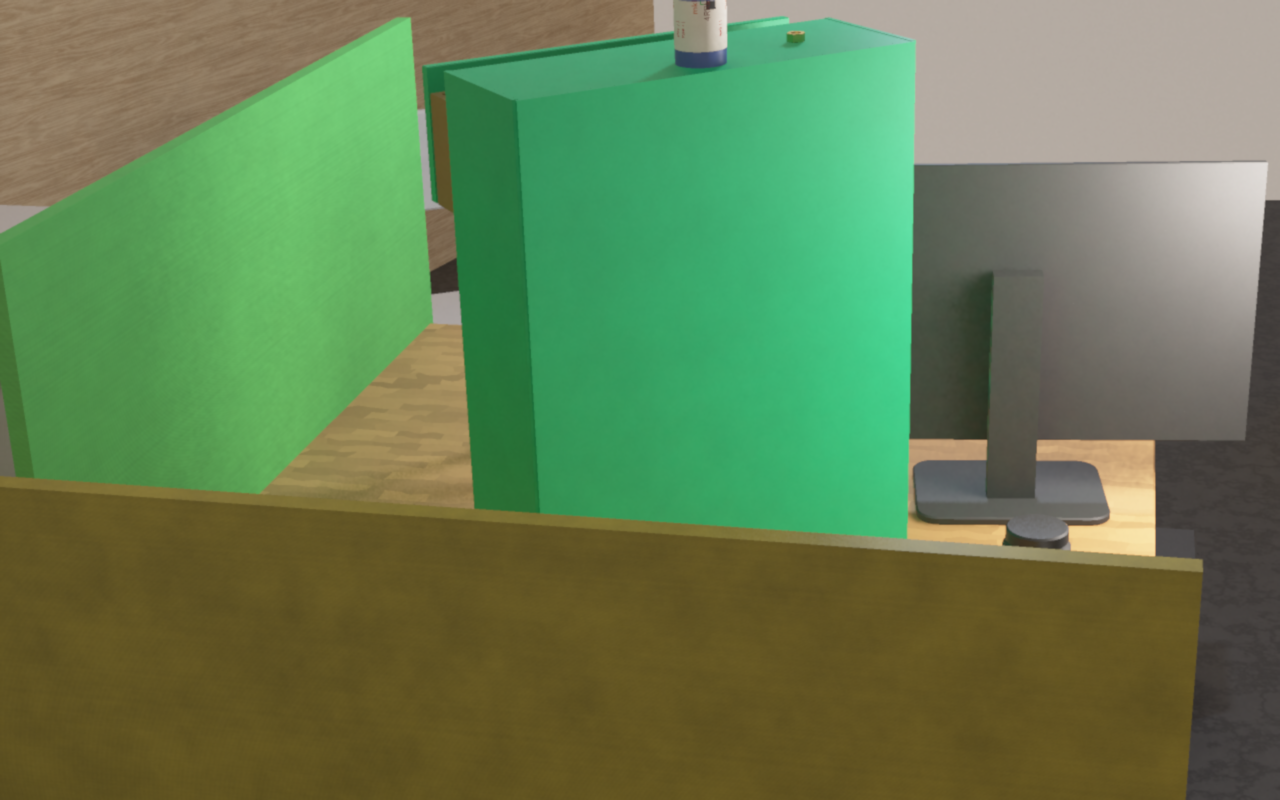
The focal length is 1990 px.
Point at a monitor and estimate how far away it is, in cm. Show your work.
Position in the image: (1075, 321)
Opposite edges: (1086, 525), (1089, 162)
Span in the image = √((1089 − 1086)² + (525 − 162)²) = 363 px
Real span ≈ 40.9 cm
Distance = focal length × real span ÷ span in the image = 1990 × 40.9 ÷ 363 = 224.2 cm
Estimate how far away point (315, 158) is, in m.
2.538
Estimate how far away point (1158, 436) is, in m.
2.297
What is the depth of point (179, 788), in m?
1.645
